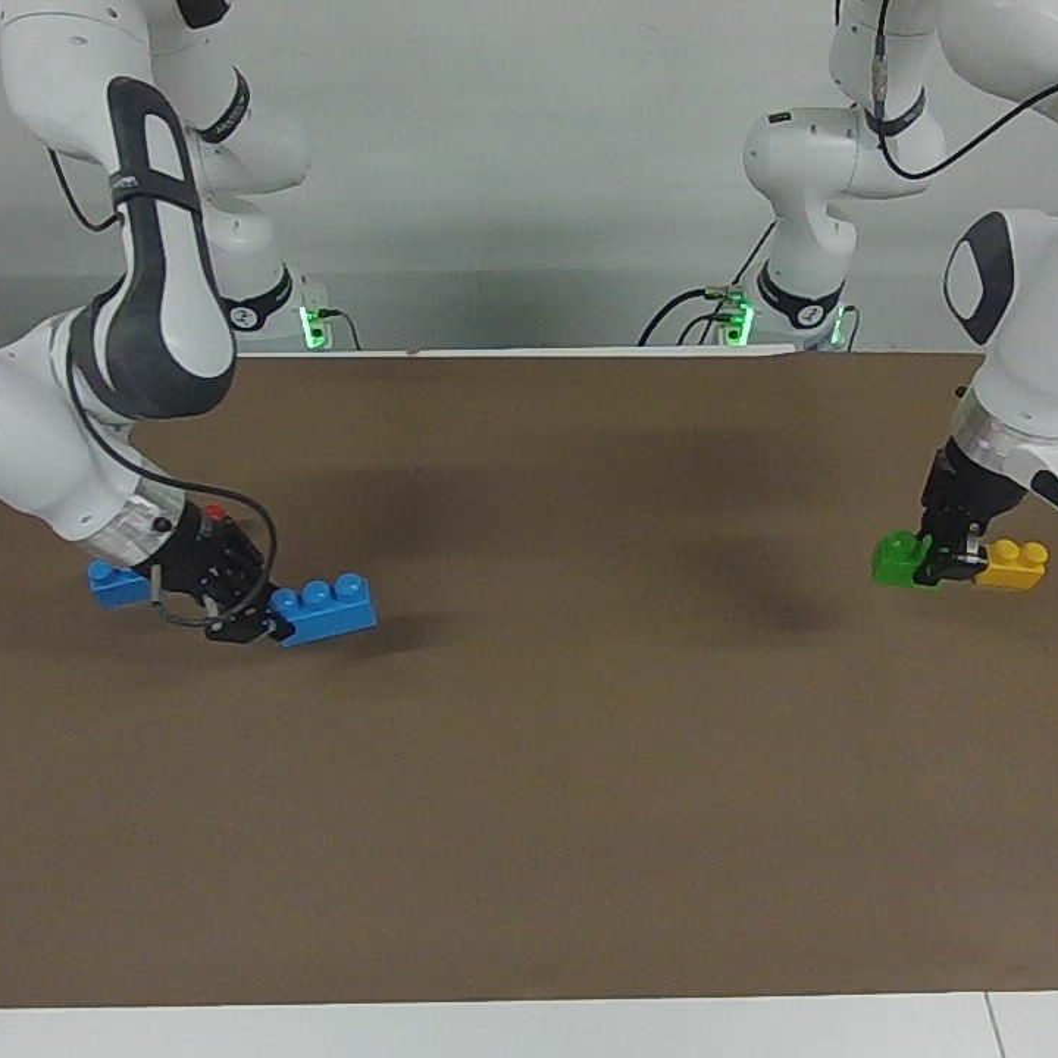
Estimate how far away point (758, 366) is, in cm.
124.4
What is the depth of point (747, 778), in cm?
90.3
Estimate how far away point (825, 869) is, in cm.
85.4
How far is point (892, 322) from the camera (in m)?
2.061
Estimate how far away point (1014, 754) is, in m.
0.921
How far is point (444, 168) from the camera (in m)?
1.700
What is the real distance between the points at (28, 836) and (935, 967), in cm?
84.2
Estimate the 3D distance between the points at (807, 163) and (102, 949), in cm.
114.4
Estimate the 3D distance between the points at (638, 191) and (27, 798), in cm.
146.0
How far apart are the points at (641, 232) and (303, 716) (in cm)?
129.8
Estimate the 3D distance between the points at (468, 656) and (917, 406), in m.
0.690
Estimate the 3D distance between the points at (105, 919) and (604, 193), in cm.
148.2
